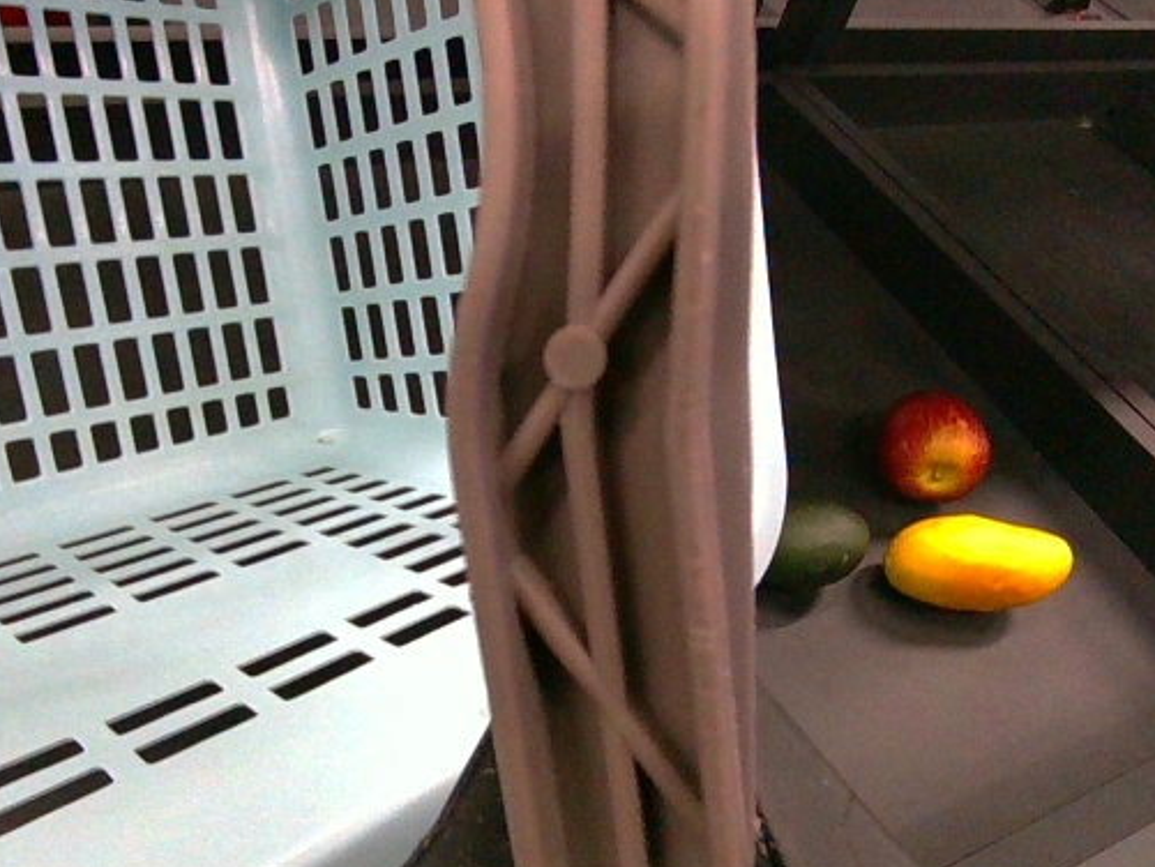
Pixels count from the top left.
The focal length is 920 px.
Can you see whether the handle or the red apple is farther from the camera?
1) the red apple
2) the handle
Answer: 1
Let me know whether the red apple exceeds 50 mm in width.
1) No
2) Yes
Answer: 2
